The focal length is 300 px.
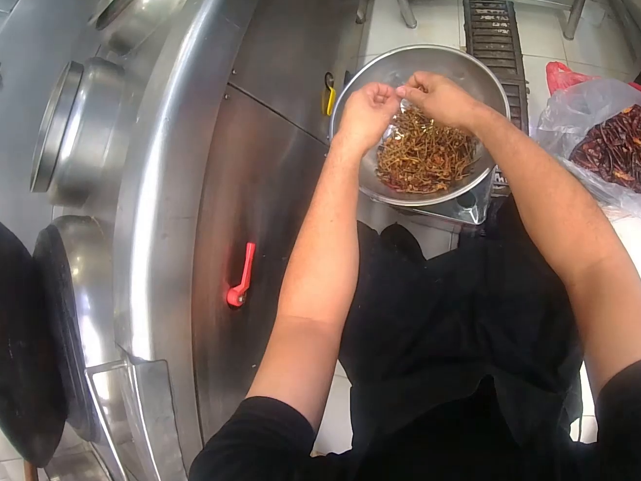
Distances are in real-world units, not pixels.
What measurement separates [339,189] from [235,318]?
239mm

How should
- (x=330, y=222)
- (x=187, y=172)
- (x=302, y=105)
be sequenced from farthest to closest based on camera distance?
(x=302, y=105), (x=330, y=222), (x=187, y=172)

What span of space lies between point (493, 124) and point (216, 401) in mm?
547

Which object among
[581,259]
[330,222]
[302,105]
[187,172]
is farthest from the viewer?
[302,105]

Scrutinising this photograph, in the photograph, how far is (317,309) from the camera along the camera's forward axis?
372mm

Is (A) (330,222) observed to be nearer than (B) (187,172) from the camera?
No

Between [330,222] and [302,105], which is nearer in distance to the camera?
[330,222]

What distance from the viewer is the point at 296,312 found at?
1.209 feet

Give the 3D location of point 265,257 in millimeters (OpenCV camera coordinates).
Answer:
(-89, 26, 476)

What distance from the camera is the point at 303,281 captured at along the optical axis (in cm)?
37.6

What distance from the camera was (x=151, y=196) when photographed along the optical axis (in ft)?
0.92

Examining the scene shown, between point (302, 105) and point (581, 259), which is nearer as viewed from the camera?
point (581, 259)

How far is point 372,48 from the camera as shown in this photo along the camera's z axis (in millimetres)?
983

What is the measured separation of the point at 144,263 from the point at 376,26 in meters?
1.19

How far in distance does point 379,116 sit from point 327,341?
0.32m

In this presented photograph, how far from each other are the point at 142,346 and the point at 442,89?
0.50 m

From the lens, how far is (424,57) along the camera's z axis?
18.82 inches

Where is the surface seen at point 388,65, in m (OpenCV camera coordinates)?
(0.123, -0.349, 0.513)

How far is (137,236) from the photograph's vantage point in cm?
27.7

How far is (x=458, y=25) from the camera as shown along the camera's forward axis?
831 millimetres

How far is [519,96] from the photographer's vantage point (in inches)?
28.72

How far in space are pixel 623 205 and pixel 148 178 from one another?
2.165 feet

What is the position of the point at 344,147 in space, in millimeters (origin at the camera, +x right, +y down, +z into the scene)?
(31, -129, 403)
